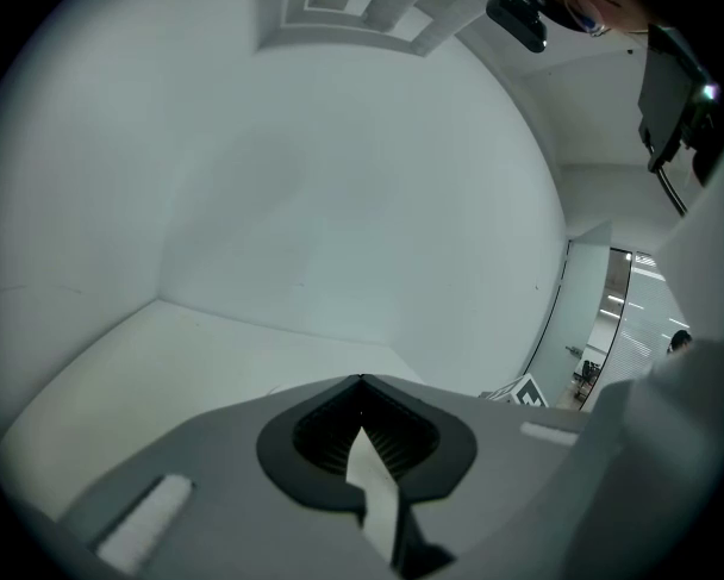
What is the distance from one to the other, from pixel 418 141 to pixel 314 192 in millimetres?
418

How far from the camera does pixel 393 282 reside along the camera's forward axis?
2.001 feet

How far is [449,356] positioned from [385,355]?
1.561ft

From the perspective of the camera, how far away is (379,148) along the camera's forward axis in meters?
0.47

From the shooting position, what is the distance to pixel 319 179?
17.42 inches

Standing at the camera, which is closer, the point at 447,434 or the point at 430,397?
the point at 447,434

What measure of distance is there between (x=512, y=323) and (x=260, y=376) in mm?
1537

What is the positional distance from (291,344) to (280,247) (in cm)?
26.4

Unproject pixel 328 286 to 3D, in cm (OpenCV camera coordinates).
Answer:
(-10.1, -1.1, 52.9)

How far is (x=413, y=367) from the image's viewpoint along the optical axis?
759mm

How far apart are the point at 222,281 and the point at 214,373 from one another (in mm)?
258

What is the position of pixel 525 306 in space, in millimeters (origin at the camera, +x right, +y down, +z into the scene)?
(1308, 132, 1133)

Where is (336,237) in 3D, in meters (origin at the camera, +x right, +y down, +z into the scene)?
(-0.074, -0.151, 0.502)

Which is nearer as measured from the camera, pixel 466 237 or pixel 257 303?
pixel 257 303

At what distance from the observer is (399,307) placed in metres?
0.65

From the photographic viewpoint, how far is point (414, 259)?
0.62 m

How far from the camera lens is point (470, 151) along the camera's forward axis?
0.59 metres

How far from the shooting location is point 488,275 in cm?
81.5

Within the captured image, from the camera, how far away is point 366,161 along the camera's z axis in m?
0.47

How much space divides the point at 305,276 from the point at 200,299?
0.31m

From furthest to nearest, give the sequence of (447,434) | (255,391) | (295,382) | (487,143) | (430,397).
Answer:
(487,143) → (295,382) → (255,391) → (430,397) → (447,434)

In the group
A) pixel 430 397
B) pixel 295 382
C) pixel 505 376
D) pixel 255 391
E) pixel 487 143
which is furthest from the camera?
pixel 505 376
